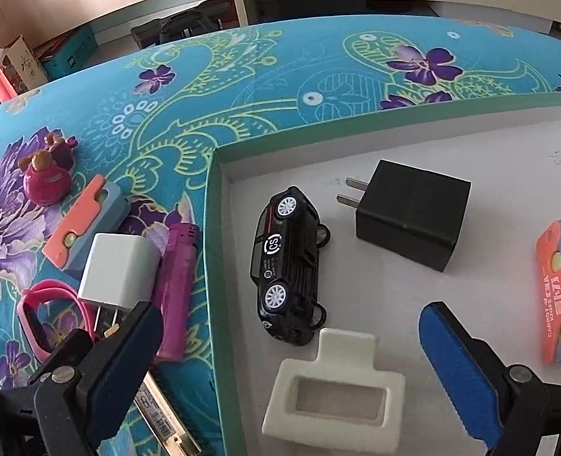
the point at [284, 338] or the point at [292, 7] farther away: the point at [292, 7]
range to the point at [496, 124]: 19.3 cm
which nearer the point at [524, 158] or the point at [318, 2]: the point at [524, 158]
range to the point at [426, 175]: 15.4 cm
